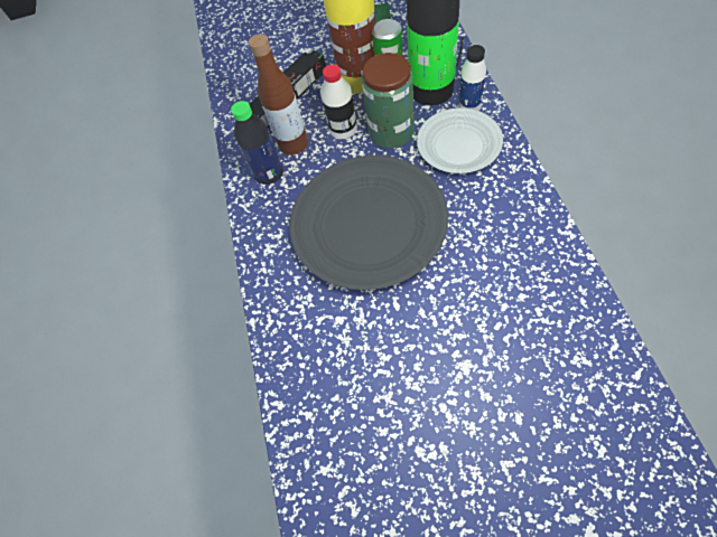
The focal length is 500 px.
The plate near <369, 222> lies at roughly 85.4 centimetres from the camera.
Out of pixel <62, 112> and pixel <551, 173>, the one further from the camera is pixel <62, 112>.
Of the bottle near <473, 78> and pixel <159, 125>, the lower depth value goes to the bottle near <473, 78>.
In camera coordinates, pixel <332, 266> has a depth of 81.2 centimetres.
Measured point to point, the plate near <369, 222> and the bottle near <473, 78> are 31.3 centimetres apart.
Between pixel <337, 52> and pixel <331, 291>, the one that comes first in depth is pixel <331, 291>.
